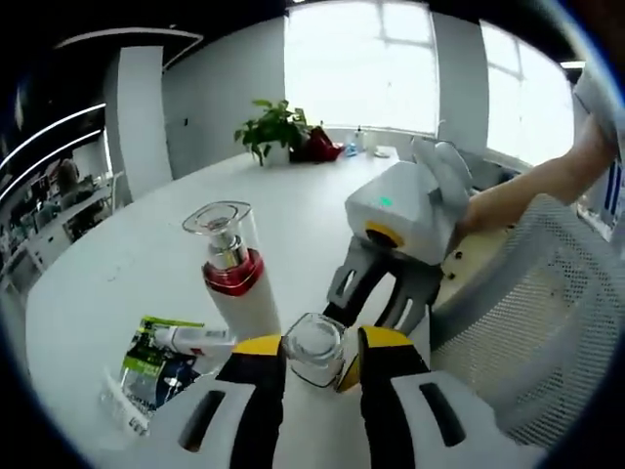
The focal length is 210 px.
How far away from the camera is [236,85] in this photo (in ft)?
6.806

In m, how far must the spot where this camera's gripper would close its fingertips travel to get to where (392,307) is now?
0.066

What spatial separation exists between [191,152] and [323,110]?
2177mm

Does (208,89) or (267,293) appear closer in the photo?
(267,293)

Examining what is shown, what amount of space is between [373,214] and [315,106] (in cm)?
250.4

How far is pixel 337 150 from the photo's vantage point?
1012 millimetres

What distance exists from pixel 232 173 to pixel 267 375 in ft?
3.315

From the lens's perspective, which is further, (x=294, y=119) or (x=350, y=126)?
(x=350, y=126)

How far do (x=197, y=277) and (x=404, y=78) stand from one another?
2.525 metres

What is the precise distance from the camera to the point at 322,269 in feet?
1.056

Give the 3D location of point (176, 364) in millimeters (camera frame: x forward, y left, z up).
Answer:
(160, 161, -150)

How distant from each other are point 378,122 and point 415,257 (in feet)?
7.816

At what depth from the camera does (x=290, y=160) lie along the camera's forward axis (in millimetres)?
1051

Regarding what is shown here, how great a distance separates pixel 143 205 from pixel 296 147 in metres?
0.796

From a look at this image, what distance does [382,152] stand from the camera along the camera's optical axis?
1.298m

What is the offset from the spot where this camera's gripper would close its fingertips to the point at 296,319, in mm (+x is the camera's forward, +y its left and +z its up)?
(115, 23, -54)

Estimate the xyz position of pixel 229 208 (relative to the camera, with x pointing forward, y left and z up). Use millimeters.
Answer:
(121, 55, 16)

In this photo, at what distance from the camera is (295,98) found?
6.907 feet

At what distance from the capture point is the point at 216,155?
2665 mm

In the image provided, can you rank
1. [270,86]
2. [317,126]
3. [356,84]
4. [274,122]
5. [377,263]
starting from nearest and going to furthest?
[377,263] < [274,122] < [317,126] < [356,84] < [270,86]

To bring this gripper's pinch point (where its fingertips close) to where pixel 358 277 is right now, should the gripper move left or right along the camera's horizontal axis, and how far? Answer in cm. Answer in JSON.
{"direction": "right", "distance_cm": 3.8}

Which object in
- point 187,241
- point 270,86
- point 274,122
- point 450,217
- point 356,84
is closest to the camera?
point 450,217

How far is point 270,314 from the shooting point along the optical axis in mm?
152

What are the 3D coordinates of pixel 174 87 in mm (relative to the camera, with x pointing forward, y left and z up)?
(2155, 2374, 2446)

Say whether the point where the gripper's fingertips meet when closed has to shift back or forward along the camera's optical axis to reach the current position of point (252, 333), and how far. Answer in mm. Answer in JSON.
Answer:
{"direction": "forward", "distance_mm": 20}

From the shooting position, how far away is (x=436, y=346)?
0.635 feet

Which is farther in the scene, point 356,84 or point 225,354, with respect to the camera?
point 356,84
